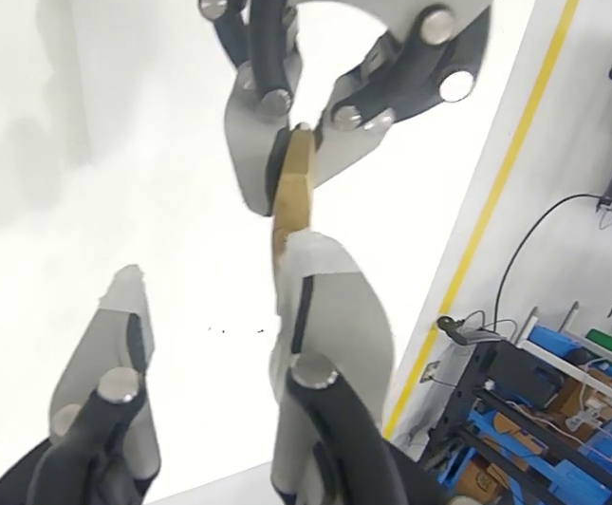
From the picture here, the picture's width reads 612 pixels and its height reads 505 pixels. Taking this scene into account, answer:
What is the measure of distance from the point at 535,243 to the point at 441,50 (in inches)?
110.22

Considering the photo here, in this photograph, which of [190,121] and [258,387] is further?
[258,387]

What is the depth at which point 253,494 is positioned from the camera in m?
1.967

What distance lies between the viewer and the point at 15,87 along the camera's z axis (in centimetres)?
24.0

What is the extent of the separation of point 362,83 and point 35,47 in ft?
0.679

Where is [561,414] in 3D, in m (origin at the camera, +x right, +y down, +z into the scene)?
(1.462, 0.933, 2.877)

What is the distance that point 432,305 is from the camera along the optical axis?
218.9 centimetres

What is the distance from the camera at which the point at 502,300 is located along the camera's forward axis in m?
2.710

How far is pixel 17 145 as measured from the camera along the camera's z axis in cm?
25.3

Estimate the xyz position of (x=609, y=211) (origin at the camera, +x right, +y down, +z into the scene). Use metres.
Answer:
(1.888, -0.255, 3.236)

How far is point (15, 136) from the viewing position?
0.820 ft

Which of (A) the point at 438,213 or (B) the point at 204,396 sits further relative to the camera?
(A) the point at 438,213

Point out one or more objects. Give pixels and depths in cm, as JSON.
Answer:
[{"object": "brass lock", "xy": [298, 188], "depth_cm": 14.1}]

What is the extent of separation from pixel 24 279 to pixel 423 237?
17.29 inches

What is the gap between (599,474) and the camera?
2.111 metres

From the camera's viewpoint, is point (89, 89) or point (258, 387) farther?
point (258, 387)

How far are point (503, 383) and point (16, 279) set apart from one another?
2367 mm

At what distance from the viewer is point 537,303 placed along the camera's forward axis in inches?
122.03
